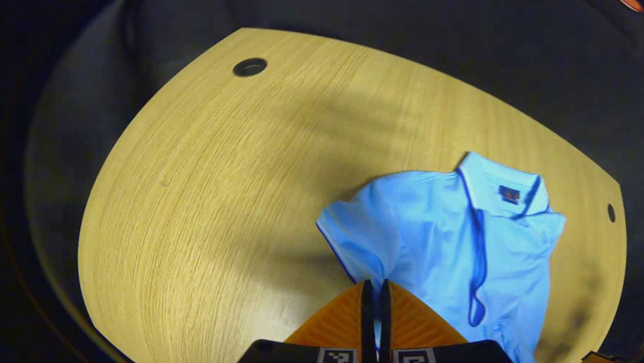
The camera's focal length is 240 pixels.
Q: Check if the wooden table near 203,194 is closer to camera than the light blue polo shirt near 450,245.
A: no
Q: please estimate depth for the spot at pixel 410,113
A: Roughly 30.1 cm from the viewpoint.
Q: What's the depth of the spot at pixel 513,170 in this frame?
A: Somewhere near 24.4 cm.
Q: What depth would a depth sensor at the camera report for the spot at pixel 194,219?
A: 24.1 cm or so.
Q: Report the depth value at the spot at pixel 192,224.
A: About 23.8 cm from the camera.
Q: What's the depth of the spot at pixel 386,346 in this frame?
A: Close to 6.5 cm.
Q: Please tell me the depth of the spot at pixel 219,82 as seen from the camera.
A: That's 33.7 cm.
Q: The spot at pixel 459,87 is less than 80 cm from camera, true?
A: yes
